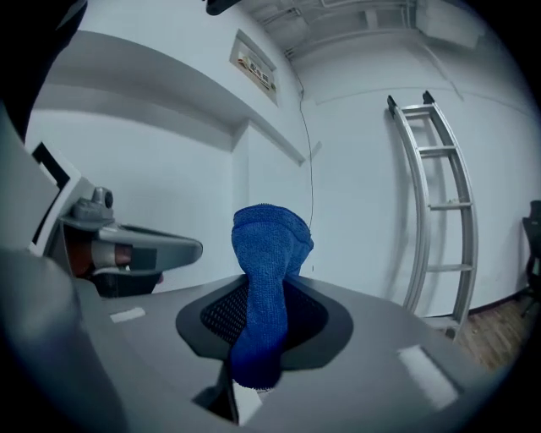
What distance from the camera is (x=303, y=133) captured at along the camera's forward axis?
1.03m

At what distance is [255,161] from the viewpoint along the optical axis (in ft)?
1.87

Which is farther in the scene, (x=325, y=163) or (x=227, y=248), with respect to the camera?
(x=325, y=163)

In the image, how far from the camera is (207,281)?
47.1 centimetres

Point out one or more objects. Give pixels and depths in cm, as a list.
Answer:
- blue cloth (269, 253): 9.7 cm

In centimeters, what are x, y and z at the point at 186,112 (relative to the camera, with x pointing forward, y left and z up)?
(38.6, 34.4, 42.4)

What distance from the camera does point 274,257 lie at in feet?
0.32

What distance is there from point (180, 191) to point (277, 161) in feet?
1.82

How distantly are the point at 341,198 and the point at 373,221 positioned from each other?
0.30 meters

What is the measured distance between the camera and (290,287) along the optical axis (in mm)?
89

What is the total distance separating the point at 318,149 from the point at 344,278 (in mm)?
1155

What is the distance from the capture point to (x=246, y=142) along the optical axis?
53.6 cm

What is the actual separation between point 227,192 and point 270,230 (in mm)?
526

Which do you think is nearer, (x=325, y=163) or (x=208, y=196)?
(x=208, y=196)

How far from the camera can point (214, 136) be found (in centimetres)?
51.2

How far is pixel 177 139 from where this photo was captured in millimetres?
378

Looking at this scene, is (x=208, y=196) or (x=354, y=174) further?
(x=354, y=174)

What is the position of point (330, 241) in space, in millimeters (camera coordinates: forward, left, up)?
(1008, -519, -227)
